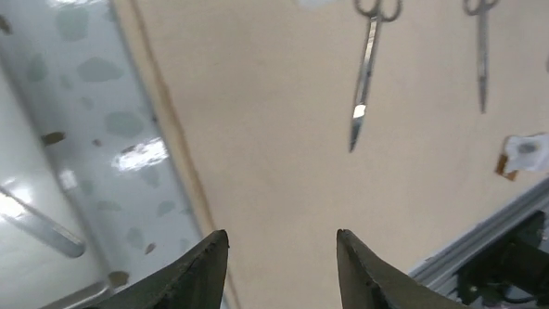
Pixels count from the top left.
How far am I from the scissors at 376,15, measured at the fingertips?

8.3in

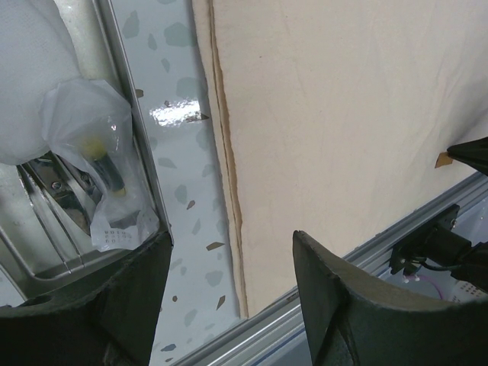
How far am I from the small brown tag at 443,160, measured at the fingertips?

17.5in

